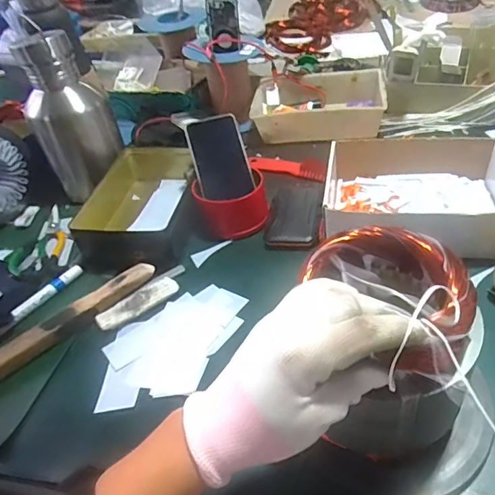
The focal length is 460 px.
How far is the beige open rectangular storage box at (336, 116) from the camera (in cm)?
89.5
